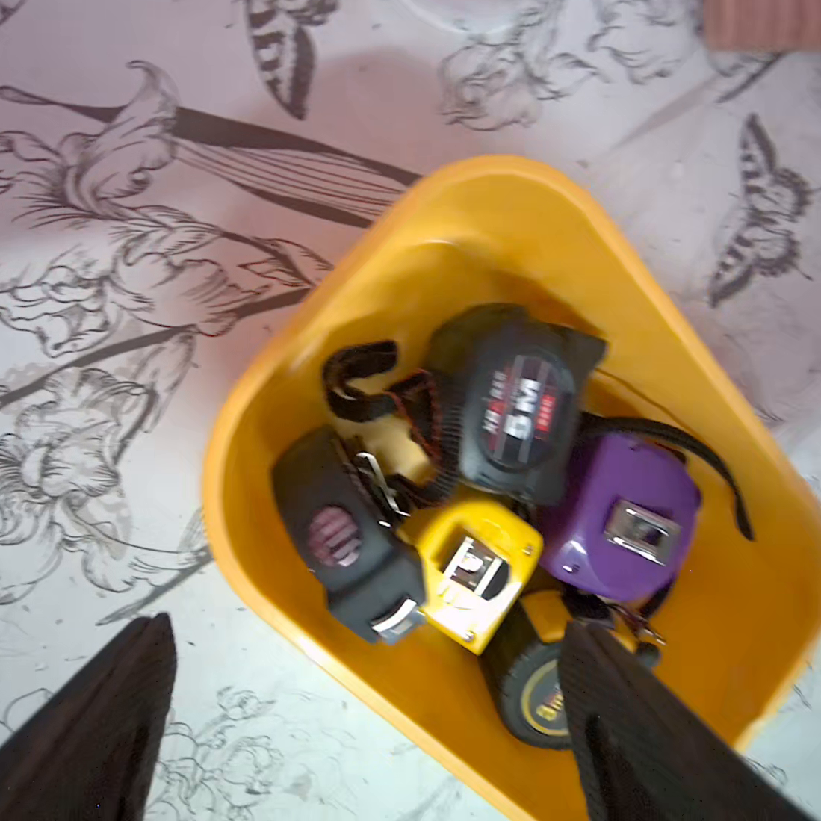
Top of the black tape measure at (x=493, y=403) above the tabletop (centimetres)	4.5
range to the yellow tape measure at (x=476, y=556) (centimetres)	20.8
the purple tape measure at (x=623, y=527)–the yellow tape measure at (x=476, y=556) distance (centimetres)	6.5
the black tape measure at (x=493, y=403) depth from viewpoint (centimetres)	18.3
